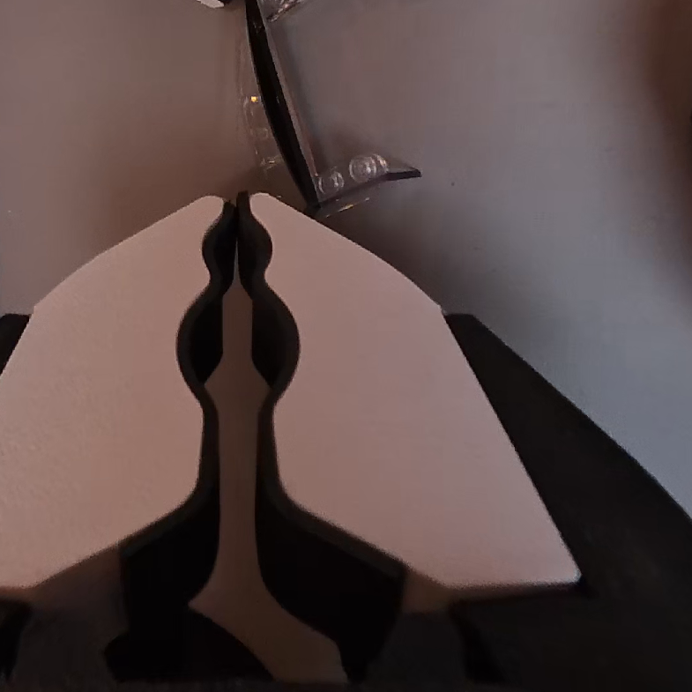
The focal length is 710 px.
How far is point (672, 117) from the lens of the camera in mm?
114

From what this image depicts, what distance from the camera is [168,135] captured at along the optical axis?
0.597 feet

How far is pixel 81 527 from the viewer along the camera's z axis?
0.224ft

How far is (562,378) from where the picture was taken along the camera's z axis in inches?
5.33
